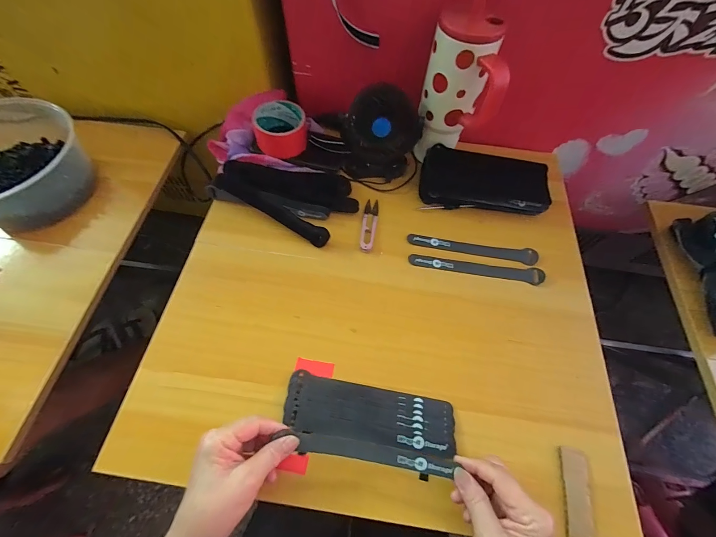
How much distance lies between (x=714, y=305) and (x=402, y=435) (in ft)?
1.715

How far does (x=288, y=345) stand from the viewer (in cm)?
40.2

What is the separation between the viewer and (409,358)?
418 millimetres

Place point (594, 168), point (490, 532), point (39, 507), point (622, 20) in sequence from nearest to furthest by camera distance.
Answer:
point (490, 532)
point (622, 20)
point (594, 168)
point (39, 507)

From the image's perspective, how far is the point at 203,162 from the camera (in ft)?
2.318

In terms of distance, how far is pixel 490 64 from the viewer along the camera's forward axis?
0.376 metres

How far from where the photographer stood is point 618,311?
1.069 m

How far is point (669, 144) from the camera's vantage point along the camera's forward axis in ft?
1.725

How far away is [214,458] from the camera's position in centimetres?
26.9

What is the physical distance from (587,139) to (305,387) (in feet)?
2.082

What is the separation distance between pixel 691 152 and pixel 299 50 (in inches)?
27.65

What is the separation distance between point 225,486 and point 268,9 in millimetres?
645

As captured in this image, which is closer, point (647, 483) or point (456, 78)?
point (456, 78)

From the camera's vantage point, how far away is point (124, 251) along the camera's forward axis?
1.748 ft

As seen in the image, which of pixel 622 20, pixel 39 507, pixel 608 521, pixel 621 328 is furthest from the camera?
pixel 621 328

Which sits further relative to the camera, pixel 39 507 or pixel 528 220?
pixel 39 507

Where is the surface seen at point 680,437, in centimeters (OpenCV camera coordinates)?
(95.7, 50.1, 90.4)

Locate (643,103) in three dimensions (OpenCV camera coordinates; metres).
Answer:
(0.448, -0.258, 0.477)

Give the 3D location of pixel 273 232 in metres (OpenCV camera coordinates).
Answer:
(-0.129, -0.056, 0.467)

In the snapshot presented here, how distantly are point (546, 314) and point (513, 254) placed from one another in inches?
4.06

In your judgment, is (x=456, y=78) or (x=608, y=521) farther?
(x=456, y=78)

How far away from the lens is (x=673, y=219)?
54.3 centimetres

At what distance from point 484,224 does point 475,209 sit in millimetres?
30
